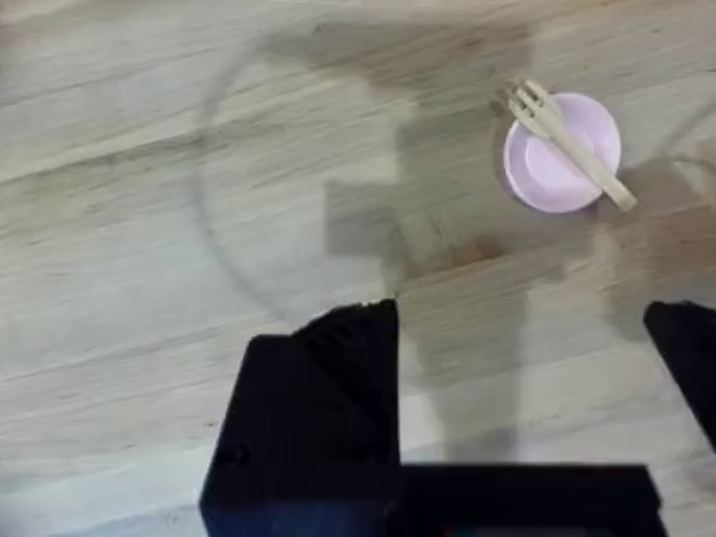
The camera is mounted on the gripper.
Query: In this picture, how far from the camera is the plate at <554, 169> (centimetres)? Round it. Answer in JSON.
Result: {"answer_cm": 37}
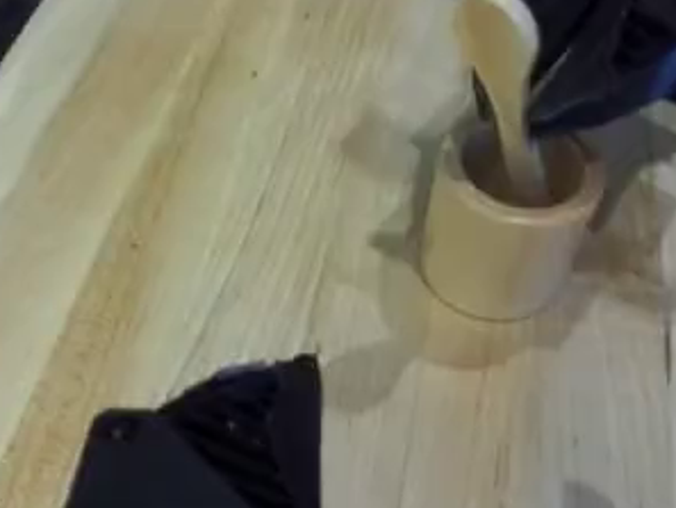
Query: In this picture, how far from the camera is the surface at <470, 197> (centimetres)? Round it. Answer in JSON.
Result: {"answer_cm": 29}
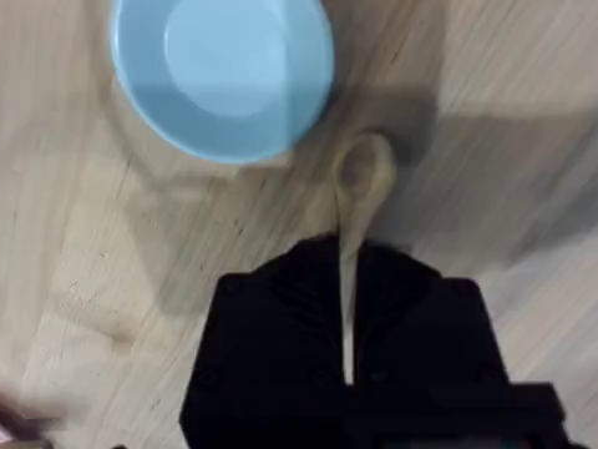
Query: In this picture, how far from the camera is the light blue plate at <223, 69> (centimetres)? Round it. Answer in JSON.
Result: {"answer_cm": 17}
